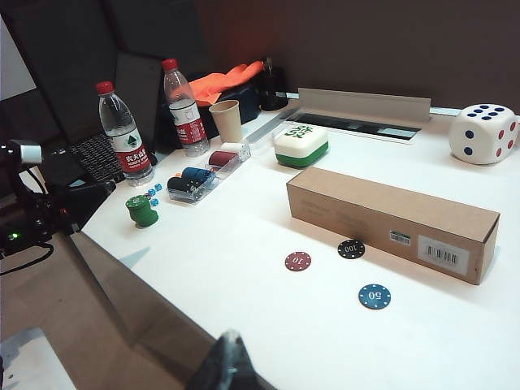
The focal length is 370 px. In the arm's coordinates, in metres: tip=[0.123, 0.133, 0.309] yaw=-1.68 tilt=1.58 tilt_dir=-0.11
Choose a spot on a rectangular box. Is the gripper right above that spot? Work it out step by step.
Rectangular box: pixel (392, 221)
Spot straight below the gripper: below the image
Gap right in the image: about 0.128 m
Gap up in the image: about 0.340 m
Image right, in the arm's axes = (cos(yaw), sin(yaw)) = (cos(-1.68), sin(-1.68)) = (-0.109, -0.994)
Image up, in the arm's axes = (-sin(yaw), cos(yaw)) = (0.994, -0.109)
Move = gap right * image right + gap up * image up = 0.128 * (-0.109, -0.994) + 0.340 * (0.994, -0.109) = (0.324, -0.164) m
New position = tip + move = (0.123, 0.133) + (0.324, -0.164) = (0.447, -0.031) m
Length of the move = sqrt(0.324^2 + (-0.164)^2) = 0.363 m
Lined up (within 0.02 m)? 0.363 >= 0.02, so no
